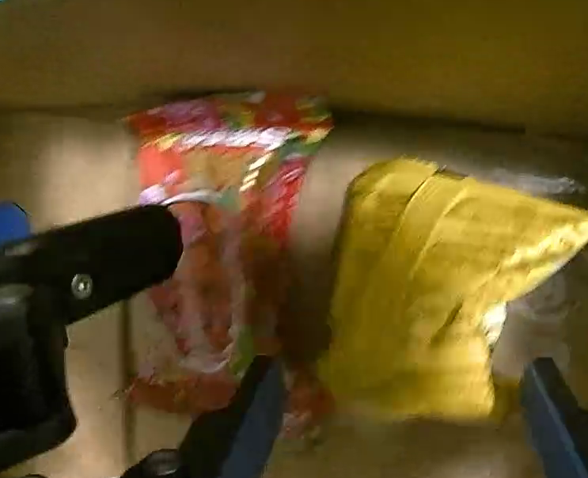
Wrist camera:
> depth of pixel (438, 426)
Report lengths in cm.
15.6 centimetres.
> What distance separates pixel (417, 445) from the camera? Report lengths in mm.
159 millimetres.
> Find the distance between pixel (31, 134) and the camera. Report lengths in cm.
20.8 centimetres.
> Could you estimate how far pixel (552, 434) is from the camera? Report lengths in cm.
8.3 centimetres.
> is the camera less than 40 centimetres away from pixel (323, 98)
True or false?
True.
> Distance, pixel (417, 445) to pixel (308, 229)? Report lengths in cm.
8.6 centimetres.
